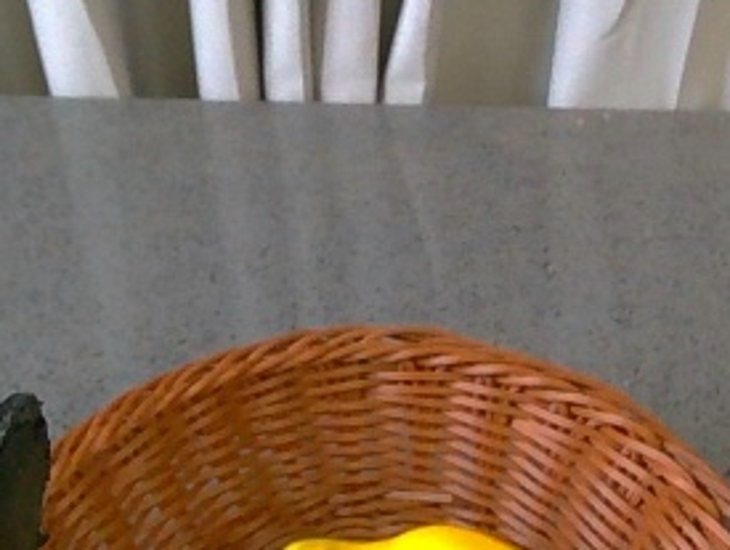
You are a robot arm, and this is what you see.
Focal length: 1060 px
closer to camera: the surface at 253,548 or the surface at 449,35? the surface at 253,548
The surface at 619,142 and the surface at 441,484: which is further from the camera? the surface at 619,142
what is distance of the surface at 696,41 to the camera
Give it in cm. about 58 centimetres
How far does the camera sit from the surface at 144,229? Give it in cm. about 54 centimetres
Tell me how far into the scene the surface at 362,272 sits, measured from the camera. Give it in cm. about 51 centimetres
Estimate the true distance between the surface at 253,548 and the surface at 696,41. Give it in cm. about 38 centimetres
